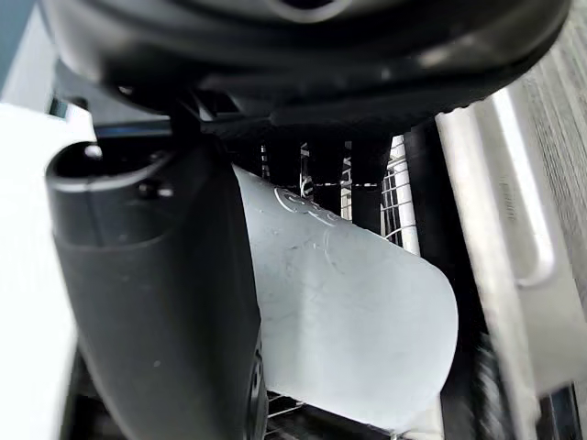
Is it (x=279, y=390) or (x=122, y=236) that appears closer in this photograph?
(x=122, y=236)

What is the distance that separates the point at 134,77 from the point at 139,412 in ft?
0.197

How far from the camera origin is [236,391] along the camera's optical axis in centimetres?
6.2

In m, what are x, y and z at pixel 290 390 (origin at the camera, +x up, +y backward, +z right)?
(-0.053, -0.088, -0.002)

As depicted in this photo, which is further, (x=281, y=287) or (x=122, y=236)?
(x=281, y=287)

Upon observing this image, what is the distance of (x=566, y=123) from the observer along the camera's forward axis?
563 mm

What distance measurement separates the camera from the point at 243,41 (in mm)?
41

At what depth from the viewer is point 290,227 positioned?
87mm

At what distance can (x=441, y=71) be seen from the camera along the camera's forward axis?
4.6 centimetres

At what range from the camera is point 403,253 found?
9.8cm

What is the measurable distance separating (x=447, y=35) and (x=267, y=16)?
27mm

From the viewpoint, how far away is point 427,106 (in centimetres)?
5.5

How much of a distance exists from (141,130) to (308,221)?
0.171 ft

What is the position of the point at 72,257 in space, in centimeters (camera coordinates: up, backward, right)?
(-0.5, -4.3, -3.4)

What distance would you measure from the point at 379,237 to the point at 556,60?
0.815 metres

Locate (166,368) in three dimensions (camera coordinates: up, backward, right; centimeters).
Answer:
(-2.6, -5.0, -2.3)

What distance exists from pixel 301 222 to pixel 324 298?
0.082 feet

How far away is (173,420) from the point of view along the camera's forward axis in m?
0.054

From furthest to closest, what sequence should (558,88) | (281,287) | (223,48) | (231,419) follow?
1. (558,88)
2. (281,287)
3. (231,419)
4. (223,48)

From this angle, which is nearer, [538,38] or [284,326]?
[538,38]

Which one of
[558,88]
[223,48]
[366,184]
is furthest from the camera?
[558,88]

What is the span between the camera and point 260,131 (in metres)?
0.074
